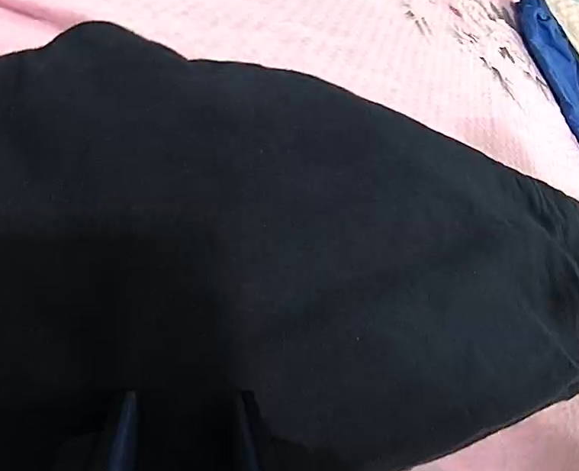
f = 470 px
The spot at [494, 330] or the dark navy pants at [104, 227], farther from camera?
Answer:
the spot at [494, 330]
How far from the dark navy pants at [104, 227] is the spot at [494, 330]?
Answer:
approximately 16cm
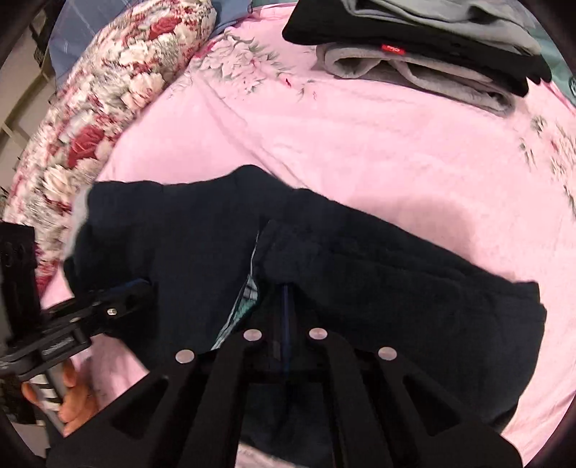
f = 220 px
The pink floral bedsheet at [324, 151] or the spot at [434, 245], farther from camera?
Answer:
the pink floral bedsheet at [324, 151]
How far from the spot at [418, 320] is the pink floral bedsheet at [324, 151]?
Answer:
approximately 16cm
